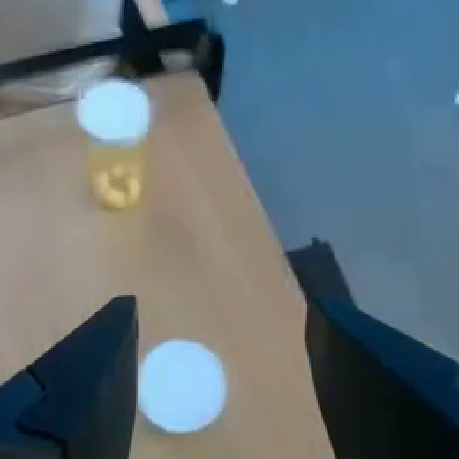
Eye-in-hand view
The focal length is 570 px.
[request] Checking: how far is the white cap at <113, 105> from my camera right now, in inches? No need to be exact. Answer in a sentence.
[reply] The camera sees the white cap at <113, 105> at a depth of 8 inches.
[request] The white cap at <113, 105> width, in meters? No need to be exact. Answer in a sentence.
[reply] Measured across, the white cap at <113, 105> comes to 0.03 meters.
